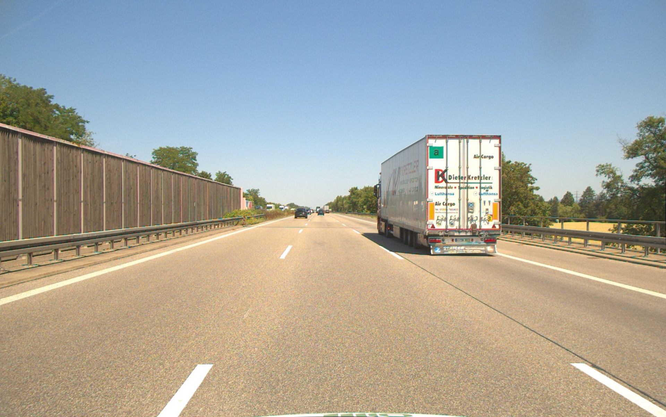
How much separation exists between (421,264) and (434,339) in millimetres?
8979

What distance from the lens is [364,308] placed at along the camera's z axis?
8.83 meters

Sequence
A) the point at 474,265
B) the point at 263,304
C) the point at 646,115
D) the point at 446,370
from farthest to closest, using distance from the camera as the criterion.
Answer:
the point at 646,115 → the point at 474,265 → the point at 263,304 → the point at 446,370

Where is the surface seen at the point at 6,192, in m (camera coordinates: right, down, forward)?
(-8.52, -0.31, 14.36)

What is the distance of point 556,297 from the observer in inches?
395

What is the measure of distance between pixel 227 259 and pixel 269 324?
31.8ft

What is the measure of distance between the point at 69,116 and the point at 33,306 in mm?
65944

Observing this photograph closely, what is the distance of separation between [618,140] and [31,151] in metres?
60.3

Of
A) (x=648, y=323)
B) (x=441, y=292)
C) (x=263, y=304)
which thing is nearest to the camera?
(x=648, y=323)

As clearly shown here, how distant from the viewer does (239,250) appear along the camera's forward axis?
20381 millimetres

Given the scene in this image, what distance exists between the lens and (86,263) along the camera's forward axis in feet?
47.1

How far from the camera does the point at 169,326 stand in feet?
24.1

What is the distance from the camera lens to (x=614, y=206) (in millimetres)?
60577

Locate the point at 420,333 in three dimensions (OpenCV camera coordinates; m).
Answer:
(1.03, 1.53, 7.00)

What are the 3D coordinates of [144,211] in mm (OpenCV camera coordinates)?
(-8946, 264, 25846)

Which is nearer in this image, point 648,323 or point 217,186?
point 648,323

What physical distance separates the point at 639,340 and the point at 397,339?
299 centimetres

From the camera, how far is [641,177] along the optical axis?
2342 inches

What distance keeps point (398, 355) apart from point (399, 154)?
20.2 m

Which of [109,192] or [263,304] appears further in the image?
[109,192]

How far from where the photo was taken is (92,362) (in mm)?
5649

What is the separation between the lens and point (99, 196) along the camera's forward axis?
67.3 feet

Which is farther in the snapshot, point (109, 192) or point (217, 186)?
point (217, 186)
